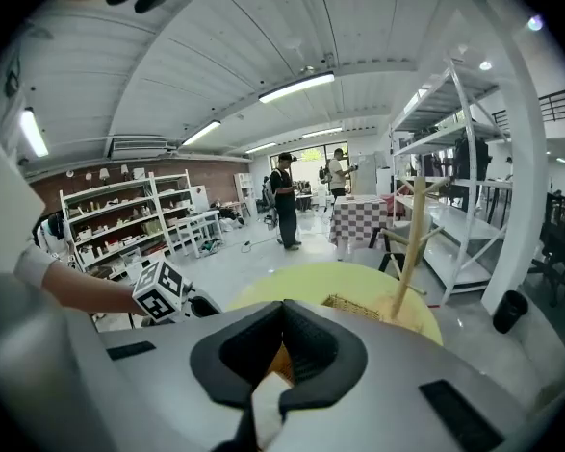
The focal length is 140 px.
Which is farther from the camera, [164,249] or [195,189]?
[195,189]

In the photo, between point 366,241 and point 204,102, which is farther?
point 204,102

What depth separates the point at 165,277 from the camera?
203mm

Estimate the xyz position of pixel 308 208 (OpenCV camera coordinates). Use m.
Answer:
(0.935, -0.645, 5.173)

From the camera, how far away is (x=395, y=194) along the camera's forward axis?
7.448 feet

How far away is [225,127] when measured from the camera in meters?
3.26

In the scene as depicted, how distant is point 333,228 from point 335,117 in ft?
11.03

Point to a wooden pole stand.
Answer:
(411,243)

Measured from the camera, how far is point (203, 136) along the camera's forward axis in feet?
11.16

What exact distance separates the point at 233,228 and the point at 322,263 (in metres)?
4.15

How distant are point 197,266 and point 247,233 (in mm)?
1604

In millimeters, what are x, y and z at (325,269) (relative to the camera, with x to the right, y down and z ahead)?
(175, 177, 561)

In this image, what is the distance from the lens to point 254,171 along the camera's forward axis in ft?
17.40

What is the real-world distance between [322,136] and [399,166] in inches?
119.13

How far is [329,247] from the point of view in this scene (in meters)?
2.38

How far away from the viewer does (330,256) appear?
2.13m

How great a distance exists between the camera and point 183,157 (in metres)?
3.58

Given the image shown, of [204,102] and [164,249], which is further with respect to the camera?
[164,249]
